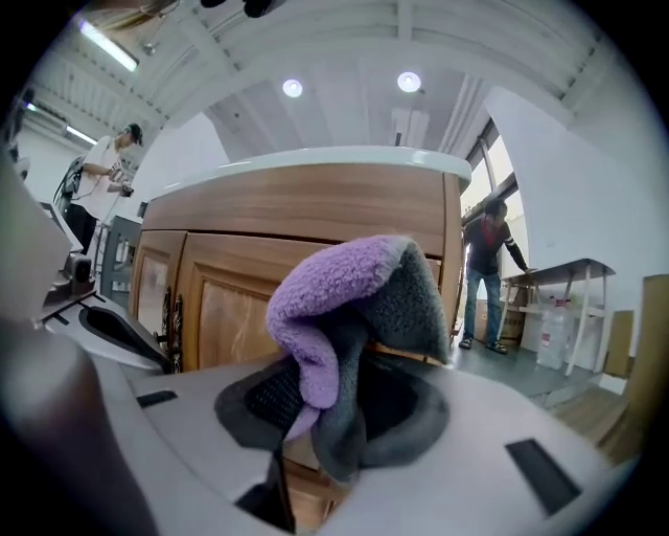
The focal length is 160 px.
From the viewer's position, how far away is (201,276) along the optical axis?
145 millimetres

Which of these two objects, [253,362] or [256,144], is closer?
[253,362]

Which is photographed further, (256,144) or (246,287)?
(256,144)

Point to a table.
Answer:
[569,278]

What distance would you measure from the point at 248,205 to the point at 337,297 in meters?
0.134

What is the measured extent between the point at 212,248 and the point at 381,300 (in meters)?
0.168

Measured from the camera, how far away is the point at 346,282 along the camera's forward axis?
61 mm

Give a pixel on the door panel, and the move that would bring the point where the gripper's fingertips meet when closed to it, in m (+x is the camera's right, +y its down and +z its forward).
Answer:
(235, 304), offset (-0.087, -0.022, 0.027)

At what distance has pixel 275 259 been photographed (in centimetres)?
12.2

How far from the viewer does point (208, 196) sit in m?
0.155

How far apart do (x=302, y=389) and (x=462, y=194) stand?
176mm

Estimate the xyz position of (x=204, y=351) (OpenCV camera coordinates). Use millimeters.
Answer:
(-150, 92, 140)

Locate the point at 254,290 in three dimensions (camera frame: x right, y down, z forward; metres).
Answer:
(-0.070, 0.017, 0.128)

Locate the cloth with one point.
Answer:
[346,304]

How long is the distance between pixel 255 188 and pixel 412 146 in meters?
5.756

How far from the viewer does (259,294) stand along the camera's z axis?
0.127 meters

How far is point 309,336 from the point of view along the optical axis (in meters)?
0.072

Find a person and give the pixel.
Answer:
(489, 273)

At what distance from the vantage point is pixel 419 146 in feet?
12.089

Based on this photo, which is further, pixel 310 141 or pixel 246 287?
pixel 310 141

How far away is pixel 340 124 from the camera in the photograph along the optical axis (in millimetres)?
3638
